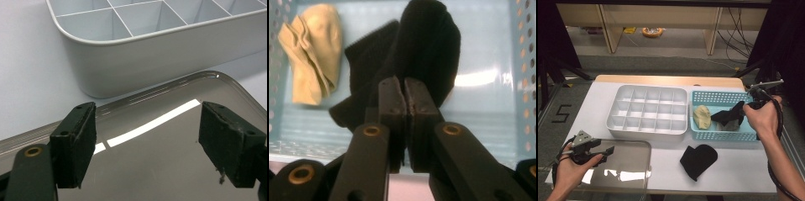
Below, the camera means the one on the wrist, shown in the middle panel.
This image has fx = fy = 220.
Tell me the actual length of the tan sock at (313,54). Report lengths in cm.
10.1 cm
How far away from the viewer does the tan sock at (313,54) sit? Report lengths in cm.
21.4 cm
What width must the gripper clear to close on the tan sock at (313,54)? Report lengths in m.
0.058 m
